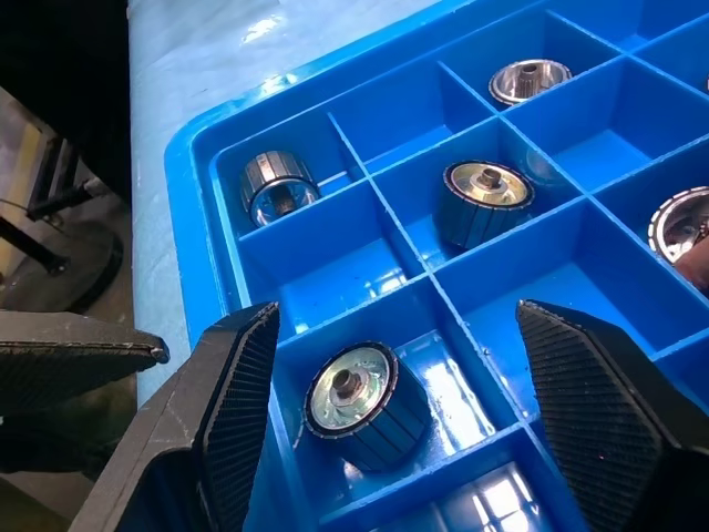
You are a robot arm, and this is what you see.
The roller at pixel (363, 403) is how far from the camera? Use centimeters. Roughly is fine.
13

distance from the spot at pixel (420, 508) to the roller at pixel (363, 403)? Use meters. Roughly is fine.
0.03

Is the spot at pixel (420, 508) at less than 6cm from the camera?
Nope.

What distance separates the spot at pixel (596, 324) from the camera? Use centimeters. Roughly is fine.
8

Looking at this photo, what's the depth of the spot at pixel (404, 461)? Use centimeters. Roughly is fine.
14

